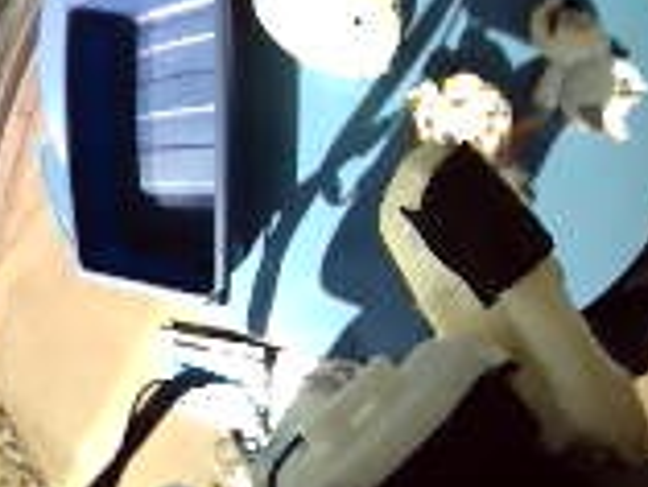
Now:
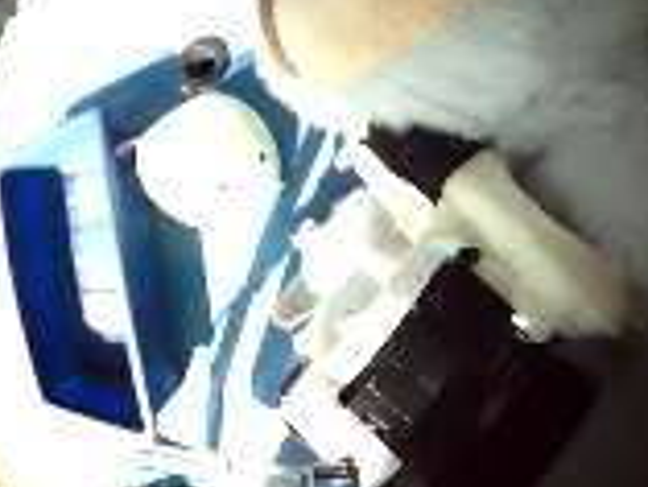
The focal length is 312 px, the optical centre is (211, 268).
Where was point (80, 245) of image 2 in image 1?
[149, 100]
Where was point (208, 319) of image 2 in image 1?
[291, 186]
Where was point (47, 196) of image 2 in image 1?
[114, 47]
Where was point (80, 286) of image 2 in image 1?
[141, 147]
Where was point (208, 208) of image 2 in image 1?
[338, 41]
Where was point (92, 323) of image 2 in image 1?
[152, 187]
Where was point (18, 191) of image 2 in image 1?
[84, 39]
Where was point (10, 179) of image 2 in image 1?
[80, 21]
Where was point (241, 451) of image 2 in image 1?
[297, 339]
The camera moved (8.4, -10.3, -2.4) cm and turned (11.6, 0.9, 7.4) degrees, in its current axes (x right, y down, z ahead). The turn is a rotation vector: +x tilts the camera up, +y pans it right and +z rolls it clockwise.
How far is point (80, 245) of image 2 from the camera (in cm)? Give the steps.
Match in image 1: (149, 100)
Lens distortion: too large to triangulate
Estimated depth ≈ 46.7 cm
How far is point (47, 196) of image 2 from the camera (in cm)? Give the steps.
Match in image 1: (114, 47)
Lens distortion: too large to triangulate
Estimated depth ≈ 46.4 cm
